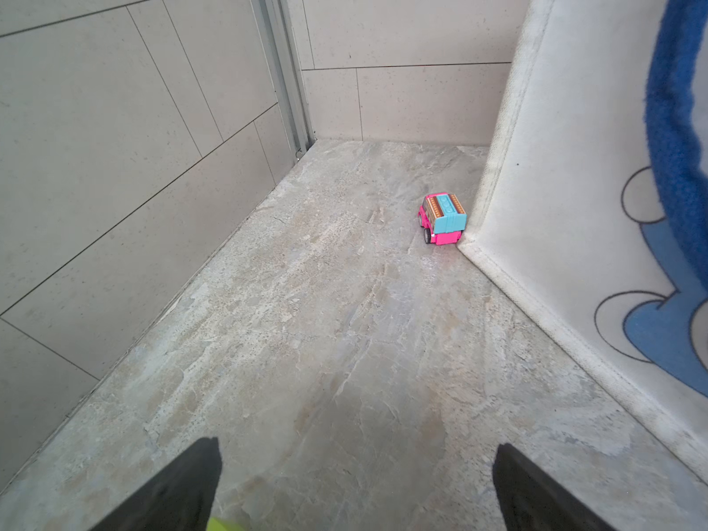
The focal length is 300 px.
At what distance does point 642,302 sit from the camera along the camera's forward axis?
146mm

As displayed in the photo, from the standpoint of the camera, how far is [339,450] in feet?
0.52

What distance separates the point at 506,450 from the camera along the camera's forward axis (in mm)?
83

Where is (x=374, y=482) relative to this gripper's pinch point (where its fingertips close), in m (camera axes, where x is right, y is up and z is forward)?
(0.007, -0.049, 0.053)

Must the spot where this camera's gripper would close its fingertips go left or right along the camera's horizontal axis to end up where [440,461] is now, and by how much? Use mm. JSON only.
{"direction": "right", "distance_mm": 41}

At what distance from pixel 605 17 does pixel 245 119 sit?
1.142ft

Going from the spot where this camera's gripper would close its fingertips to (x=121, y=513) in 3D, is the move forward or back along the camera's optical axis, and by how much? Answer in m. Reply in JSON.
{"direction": "back", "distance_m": 0.034}

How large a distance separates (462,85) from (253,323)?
1.119 feet

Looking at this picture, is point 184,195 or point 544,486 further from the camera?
point 184,195

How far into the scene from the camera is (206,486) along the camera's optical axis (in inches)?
3.29

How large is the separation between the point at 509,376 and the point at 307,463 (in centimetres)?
12.3

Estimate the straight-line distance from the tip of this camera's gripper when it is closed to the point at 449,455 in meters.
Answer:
0.08

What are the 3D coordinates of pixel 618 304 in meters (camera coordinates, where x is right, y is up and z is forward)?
(0.146, -0.020, 0.157)

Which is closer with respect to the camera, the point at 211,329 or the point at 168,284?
the point at 211,329

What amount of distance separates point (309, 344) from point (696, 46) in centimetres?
21.6

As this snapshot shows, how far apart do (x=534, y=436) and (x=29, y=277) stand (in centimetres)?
33.5

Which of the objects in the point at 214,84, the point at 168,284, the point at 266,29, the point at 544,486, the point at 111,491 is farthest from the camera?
the point at 266,29

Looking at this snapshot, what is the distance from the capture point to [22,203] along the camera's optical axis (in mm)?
208

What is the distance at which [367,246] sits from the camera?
10.43 inches

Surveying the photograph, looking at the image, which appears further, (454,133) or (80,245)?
(454,133)

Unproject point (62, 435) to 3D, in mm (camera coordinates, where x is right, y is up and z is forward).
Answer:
(-185, -101, 192)

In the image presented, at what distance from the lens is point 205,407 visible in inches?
7.42

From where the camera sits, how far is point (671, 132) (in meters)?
0.10

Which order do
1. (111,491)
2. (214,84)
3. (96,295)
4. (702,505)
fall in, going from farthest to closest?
(214,84) > (96,295) > (111,491) > (702,505)

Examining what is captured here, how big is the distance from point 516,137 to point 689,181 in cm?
9.4

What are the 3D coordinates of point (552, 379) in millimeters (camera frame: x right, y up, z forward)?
(114, -61, 165)

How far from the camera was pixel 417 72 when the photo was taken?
1.198 ft
